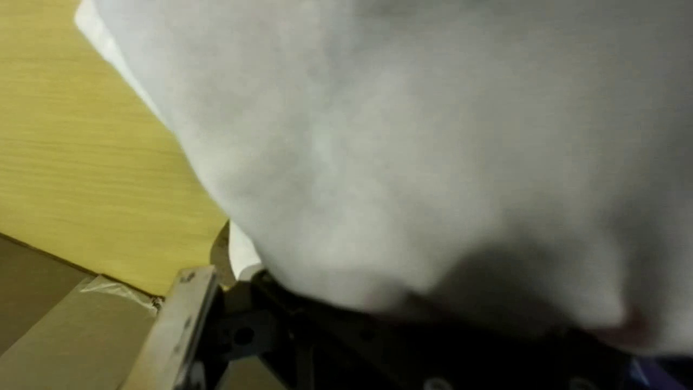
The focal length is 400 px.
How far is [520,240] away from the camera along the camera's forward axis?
0.106 meters

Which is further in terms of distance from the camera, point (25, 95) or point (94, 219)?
point (94, 219)

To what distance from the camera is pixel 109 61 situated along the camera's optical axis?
185mm

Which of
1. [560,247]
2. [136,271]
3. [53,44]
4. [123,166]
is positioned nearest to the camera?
[560,247]

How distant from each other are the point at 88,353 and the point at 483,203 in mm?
276

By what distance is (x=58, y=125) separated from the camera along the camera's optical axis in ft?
0.713

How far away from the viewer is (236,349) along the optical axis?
116 millimetres

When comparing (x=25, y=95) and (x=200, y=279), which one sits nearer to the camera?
(x=200, y=279)

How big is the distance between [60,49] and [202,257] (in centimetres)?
13.1

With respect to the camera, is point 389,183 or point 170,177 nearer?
point 389,183

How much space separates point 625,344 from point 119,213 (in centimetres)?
25.7

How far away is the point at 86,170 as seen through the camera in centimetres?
23.1

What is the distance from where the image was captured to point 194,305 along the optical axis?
0.328ft

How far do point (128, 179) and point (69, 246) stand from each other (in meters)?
0.098

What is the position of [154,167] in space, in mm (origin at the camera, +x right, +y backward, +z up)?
(-105, -217, 15)

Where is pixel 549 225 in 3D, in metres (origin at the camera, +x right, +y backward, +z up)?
(0.054, -0.105, -0.008)

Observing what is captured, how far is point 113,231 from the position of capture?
0.257 meters

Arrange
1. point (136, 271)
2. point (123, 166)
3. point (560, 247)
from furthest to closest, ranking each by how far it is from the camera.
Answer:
point (136, 271) → point (123, 166) → point (560, 247)

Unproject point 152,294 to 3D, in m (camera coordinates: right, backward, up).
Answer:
(-0.141, -0.290, -0.072)

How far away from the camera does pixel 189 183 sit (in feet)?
0.710

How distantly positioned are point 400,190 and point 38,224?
0.281 m

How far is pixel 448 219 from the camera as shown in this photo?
10.7 centimetres
